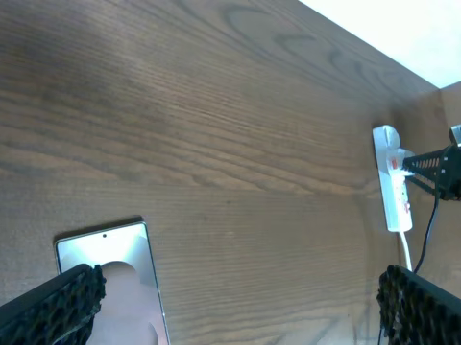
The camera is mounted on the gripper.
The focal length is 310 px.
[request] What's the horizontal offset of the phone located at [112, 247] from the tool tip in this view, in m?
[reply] Left 0.114m.
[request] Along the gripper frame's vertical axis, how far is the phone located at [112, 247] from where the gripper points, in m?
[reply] Down 0.108m.
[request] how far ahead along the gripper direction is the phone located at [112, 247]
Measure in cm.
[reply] 14.6cm.
